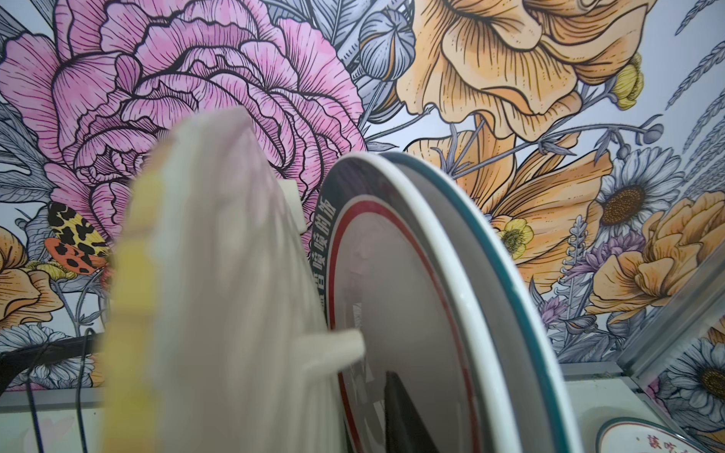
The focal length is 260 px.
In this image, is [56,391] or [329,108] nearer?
[329,108]

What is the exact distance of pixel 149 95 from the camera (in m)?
0.236

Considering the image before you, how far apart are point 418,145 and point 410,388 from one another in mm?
231

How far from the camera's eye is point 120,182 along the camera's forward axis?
0.265 m

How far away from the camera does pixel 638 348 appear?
1.585 ft

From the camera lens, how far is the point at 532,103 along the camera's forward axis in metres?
0.276

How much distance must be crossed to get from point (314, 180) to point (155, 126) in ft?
0.516

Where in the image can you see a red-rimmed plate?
(391, 300)

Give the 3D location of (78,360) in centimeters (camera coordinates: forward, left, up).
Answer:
(37.1, 43.8, -19.2)

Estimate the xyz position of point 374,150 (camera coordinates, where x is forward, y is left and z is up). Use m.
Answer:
(0.280, -0.013, 0.075)

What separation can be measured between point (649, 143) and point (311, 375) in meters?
0.429

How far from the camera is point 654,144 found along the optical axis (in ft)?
1.016

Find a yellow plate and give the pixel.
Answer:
(185,300)

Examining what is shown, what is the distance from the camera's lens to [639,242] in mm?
376

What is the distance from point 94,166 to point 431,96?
1.130 feet

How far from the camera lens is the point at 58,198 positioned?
0.264 metres

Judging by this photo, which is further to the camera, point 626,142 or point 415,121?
point 626,142

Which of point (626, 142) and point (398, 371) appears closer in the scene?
point (398, 371)

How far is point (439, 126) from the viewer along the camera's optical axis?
0.904 feet

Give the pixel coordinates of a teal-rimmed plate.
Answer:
[485, 281]
